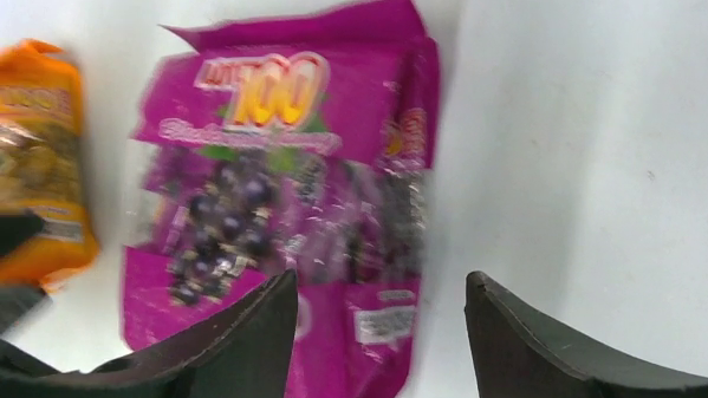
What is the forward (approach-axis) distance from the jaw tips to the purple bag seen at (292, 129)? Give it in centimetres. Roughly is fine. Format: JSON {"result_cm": 6}
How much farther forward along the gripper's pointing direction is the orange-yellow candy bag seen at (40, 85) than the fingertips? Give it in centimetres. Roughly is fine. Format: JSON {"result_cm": 16}
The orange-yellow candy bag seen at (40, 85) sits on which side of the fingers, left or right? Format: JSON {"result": "left"}
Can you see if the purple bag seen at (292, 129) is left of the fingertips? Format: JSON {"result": true}
